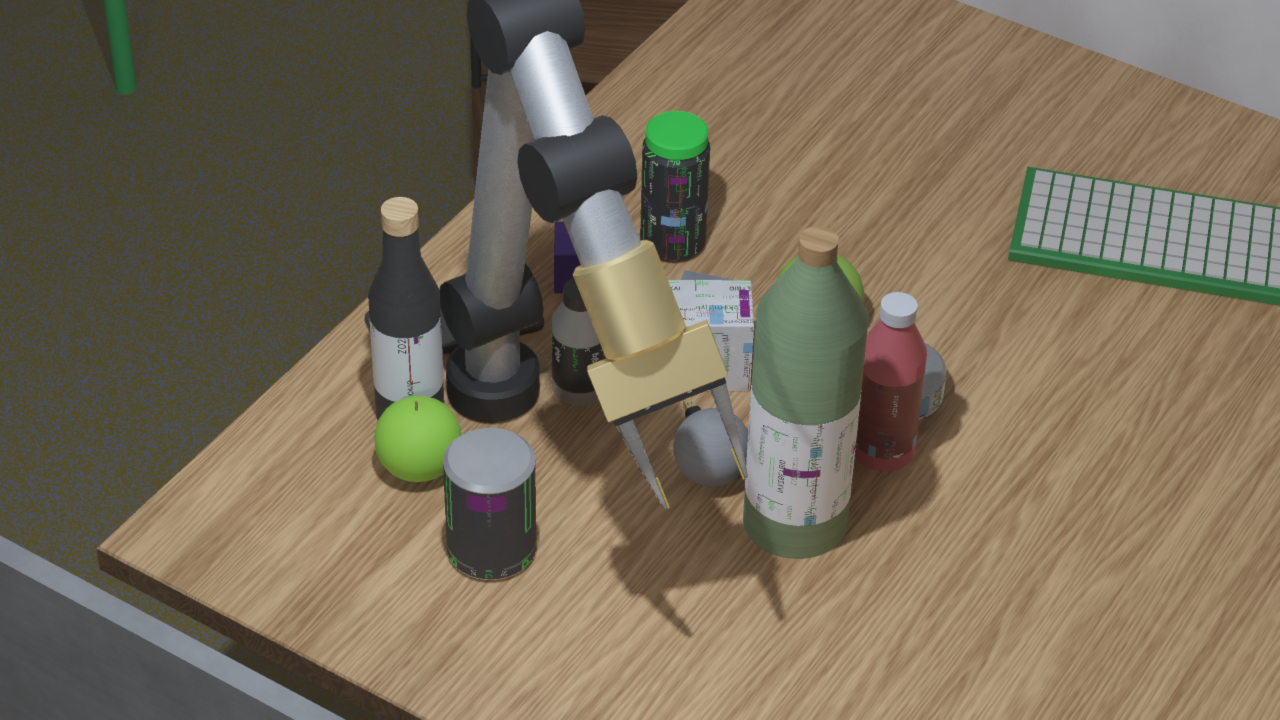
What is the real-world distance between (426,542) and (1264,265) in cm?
83.1

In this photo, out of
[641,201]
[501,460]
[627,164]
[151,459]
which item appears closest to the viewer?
[627,164]

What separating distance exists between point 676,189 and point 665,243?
6.6 centimetres

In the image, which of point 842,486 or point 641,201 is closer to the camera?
point 842,486

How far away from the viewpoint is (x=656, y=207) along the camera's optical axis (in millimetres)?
2476

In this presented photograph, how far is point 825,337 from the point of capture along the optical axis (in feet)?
6.849

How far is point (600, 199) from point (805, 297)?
0.186 metres

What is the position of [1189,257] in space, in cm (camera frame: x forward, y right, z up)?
(251.3, 50.9, 9.5)

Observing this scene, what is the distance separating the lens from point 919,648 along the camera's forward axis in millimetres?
2179

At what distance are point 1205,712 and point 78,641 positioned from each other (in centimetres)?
87.9

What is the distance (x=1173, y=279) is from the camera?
2.498 meters

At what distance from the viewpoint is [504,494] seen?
2154 mm

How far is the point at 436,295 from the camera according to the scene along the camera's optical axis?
2.266 metres

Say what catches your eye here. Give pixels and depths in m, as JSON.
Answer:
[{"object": "bottle", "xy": [574, 349], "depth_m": 2.332}]

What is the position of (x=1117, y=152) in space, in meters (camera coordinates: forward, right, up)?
(2.653, 0.467, 0.203)

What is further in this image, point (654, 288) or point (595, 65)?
point (595, 65)

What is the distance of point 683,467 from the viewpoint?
2281mm

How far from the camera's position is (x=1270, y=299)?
8.161ft
